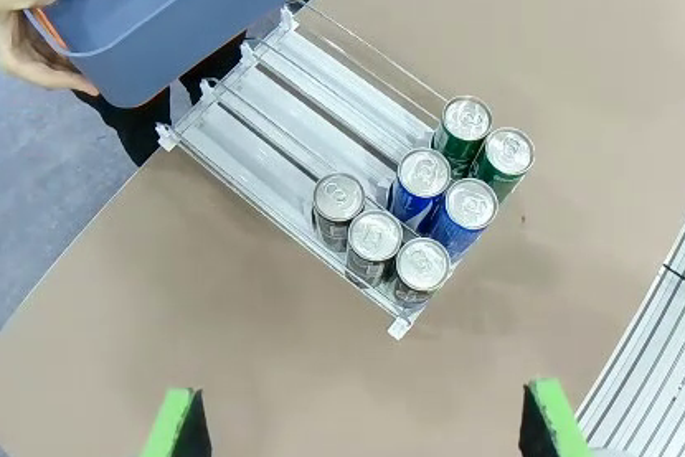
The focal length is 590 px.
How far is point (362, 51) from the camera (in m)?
0.768
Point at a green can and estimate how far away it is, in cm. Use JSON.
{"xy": [507, 155], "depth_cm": 57.8}
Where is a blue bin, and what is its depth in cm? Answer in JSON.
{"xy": [137, 32], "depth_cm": 42.4}
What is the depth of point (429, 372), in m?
0.647
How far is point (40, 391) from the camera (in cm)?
60.8
